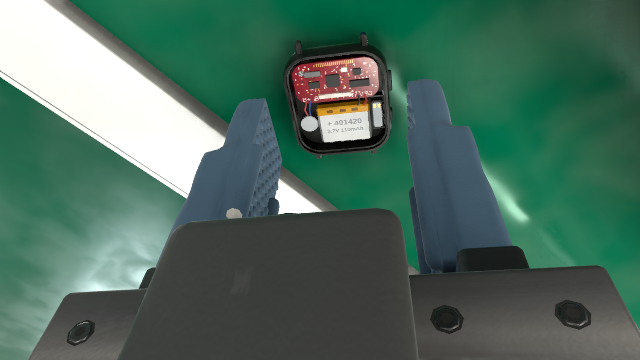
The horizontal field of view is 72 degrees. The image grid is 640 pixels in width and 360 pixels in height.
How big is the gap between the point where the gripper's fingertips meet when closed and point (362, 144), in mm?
24

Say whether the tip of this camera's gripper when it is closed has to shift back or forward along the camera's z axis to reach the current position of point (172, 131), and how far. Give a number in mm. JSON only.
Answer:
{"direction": "forward", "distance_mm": 24}

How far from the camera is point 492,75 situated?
0.16m

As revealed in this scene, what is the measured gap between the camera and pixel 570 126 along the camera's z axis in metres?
0.17

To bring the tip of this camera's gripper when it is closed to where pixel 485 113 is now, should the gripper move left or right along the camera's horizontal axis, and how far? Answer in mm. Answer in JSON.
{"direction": "right", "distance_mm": 58}

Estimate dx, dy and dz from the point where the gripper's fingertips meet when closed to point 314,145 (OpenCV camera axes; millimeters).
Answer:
(-9, 6, 24)

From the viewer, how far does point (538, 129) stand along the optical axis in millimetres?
177

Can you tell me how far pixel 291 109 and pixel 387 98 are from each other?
0.04m

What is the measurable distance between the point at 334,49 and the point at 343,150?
42mm

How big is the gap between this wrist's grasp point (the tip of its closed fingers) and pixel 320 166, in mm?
42

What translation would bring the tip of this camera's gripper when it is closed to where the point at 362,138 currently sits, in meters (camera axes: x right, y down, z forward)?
(0.010, 0.004, 0.018)

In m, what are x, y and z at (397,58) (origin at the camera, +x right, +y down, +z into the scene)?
(0.028, -0.044, 0.161)

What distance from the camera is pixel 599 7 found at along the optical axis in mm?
145

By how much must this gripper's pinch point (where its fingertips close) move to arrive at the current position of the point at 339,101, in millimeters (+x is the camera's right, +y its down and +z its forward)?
(0, -10, 13)

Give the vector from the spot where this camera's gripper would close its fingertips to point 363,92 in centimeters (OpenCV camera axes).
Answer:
(0.9, -1.2, 0.6)

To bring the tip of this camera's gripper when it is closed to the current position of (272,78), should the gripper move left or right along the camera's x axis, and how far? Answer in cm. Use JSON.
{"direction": "left", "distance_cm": 2.5}

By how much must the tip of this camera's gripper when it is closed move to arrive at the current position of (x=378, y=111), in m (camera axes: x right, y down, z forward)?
(0.015, -0.006, 0.010)

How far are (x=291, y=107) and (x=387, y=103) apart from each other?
36 mm

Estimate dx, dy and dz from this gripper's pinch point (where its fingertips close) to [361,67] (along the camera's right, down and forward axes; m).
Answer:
(0.008, -0.020, 0.000)

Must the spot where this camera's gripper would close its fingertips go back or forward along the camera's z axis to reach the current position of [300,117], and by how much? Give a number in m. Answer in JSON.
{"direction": "forward", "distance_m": 0.019}
